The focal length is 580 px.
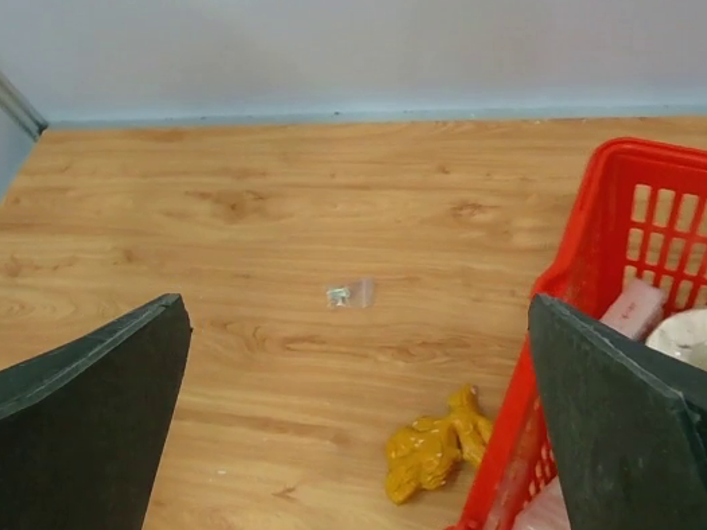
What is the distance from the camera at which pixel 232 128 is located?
2.873 feet

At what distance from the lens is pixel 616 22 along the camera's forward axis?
638mm

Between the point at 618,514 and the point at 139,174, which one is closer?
the point at 618,514

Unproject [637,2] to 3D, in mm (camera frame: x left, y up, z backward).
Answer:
(-310, 287, -613)

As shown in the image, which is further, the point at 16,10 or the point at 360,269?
the point at 16,10

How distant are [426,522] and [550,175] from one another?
1.373ft

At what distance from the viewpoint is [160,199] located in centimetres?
83.3

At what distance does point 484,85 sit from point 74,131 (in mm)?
677

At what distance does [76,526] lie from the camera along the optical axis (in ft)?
0.310

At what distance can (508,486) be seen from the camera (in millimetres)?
333

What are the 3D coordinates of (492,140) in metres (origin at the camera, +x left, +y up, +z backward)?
(-0.181, 0.163, -0.747)

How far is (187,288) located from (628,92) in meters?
0.611

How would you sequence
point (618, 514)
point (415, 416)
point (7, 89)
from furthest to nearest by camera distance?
point (7, 89), point (415, 416), point (618, 514)

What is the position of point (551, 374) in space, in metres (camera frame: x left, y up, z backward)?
(-0.045, -0.025, -0.132)

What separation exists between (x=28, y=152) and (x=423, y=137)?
0.717 meters

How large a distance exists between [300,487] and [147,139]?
60.1 centimetres

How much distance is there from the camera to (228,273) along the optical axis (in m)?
0.736

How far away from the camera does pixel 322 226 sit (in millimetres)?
739

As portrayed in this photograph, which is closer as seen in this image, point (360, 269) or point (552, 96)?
point (360, 269)

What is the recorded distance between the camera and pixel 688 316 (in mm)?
423

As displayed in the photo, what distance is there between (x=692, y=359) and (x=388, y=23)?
506 millimetres

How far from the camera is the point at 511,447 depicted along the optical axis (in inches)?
12.88

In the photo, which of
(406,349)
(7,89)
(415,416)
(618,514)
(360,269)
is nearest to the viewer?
(618,514)
